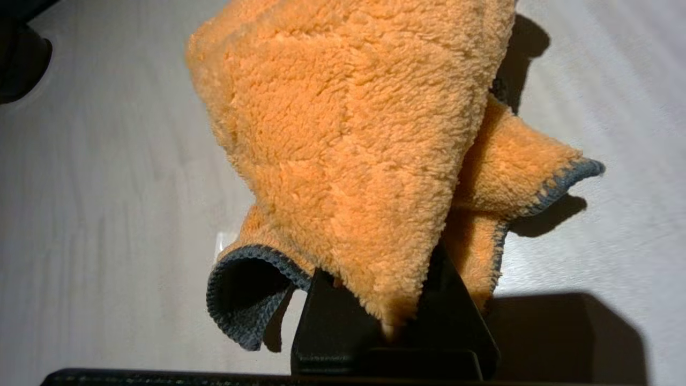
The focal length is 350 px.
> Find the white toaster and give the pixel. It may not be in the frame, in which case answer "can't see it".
can't see it
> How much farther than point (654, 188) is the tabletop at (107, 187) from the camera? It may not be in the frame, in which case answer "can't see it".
4.1 inches
